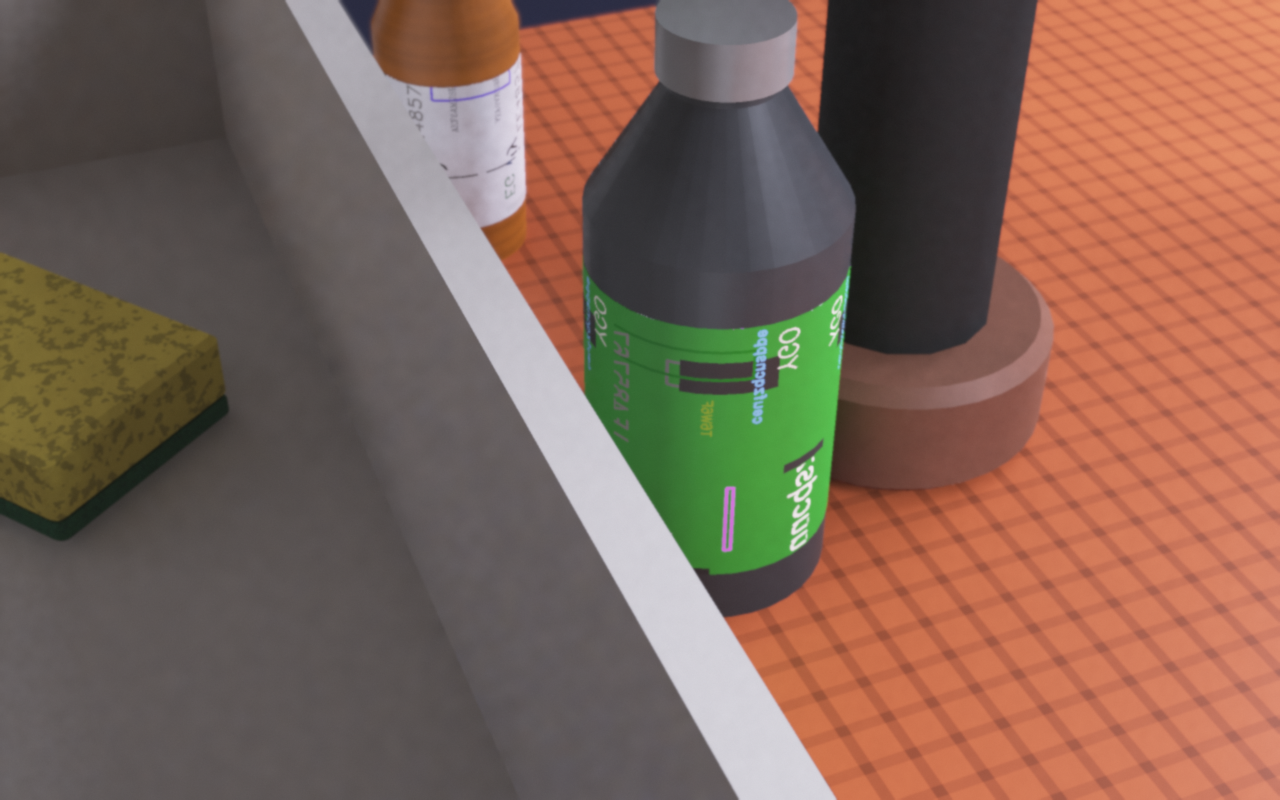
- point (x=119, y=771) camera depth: 39 cm
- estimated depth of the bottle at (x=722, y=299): 37 cm
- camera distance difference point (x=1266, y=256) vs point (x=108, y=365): 10 cm
